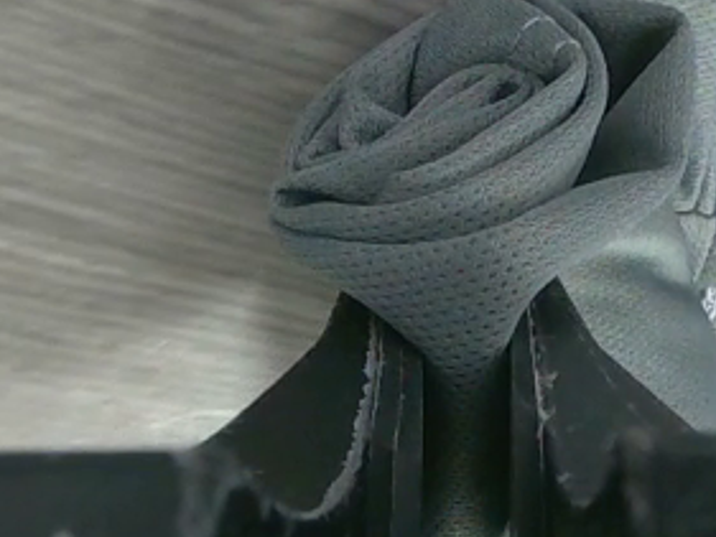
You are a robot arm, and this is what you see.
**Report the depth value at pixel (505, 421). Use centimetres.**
approx. 12.1 cm

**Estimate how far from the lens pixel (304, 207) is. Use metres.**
approx. 0.125 m

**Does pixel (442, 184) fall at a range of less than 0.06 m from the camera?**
no

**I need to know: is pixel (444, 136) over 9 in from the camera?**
no

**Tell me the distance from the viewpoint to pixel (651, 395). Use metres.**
approx. 0.094 m

